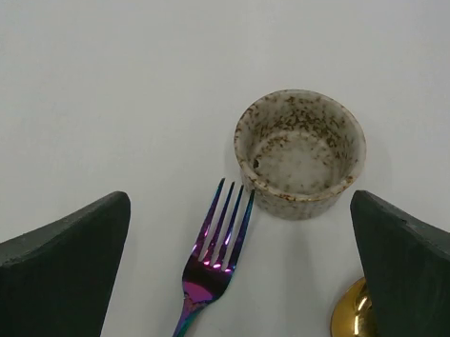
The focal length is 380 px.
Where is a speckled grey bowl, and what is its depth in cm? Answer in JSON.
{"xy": [299, 142], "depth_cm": 24.2}
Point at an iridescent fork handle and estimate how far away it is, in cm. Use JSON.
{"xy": [191, 309], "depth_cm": 19.3}
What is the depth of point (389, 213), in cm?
12.1
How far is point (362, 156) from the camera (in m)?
0.204
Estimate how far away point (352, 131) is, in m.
0.217
